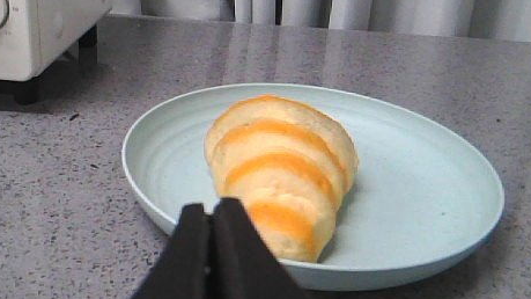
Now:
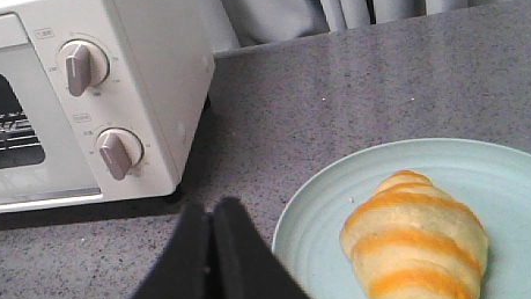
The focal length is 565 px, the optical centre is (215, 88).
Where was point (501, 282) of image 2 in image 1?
[362, 207]
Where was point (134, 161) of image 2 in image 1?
out of view
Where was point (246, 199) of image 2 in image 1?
[110, 115]
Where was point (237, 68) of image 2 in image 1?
[134, 26]
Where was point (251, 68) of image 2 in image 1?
[148, 29]
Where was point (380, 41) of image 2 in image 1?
[281, 35]
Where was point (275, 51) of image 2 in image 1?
[177, 23]
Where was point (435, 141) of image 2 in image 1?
[321, 90]
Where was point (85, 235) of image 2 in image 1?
out of view
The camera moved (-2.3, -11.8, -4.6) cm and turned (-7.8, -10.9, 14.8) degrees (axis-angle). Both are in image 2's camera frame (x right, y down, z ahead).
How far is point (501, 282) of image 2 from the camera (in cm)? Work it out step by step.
Same point in image 1: (362, 207)
Lens distortion: small
Corrected for the turn = (362, 207) rotated by (7.8, 10.9, -14.8) degrees = (498, 77)
Disparity in y = 77 − 282 = -205 px
Pixels from centre = 77 − 88 = -11 px
Depth = (focal length × move down − pixels from centre × move ahead) ÷ disparity = (565 × (-11.8) − (-11) × (-4.6)) ÷ (-205) = (-6667 − 50.6) ÷ (-205) = -6717.6 ÷ (-205) = 32.8 cm
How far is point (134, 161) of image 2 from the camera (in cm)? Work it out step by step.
Same point in image 1: out of view, so can't triangulate
Estimated depth ≈ 42.9 cm
